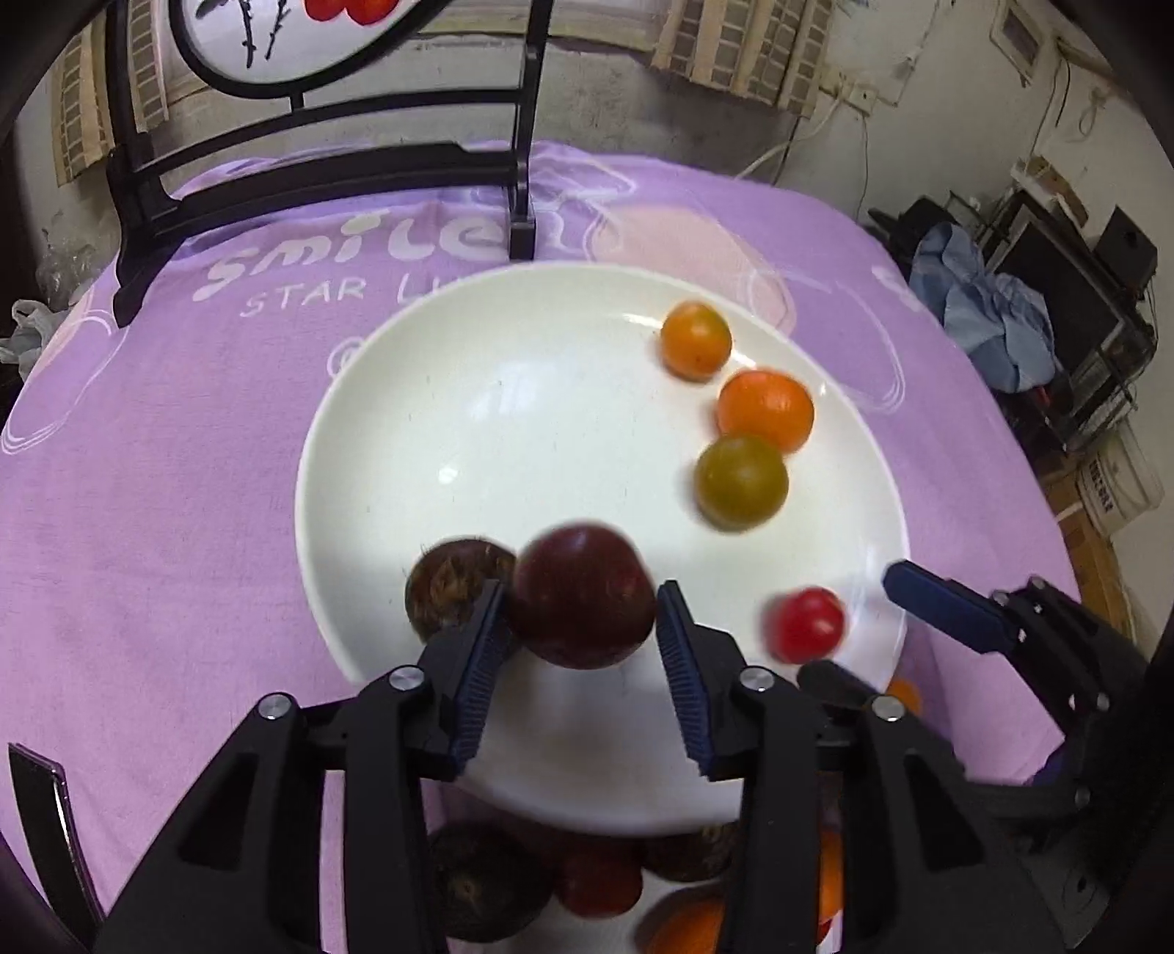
### Now find how far the white oval plate seen at <515, 405> is from the dark fruit seen at <580, 607>.
12.7 centimetres

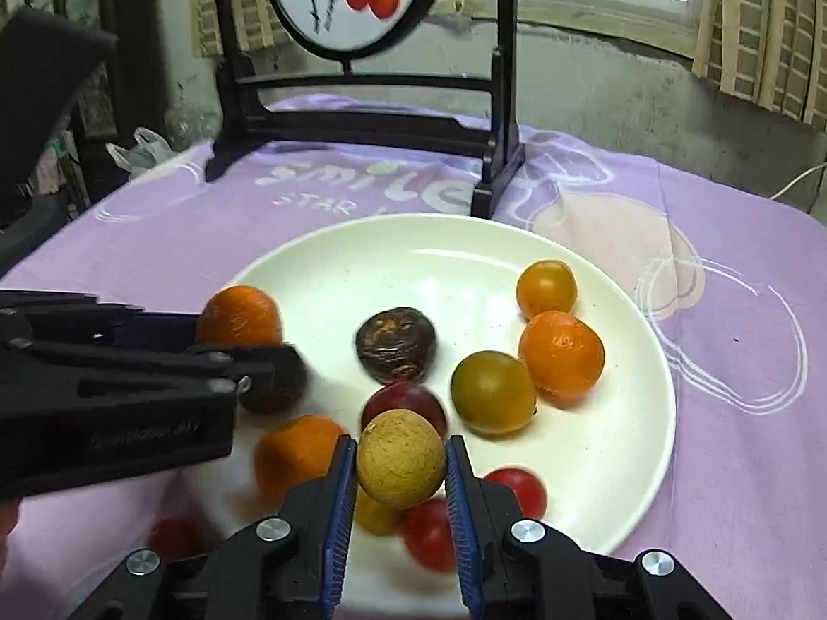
### Now find how far the small yellow fruit seen at <400, 455> is from the plate seen at <601, 455>.
13.1 centimetres

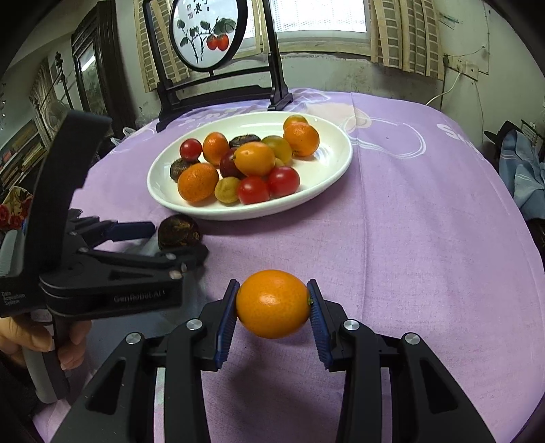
### Now find how far the orange seen at <273, 306> is from the white plate seen at <318, 171>.
17.8 centimetres

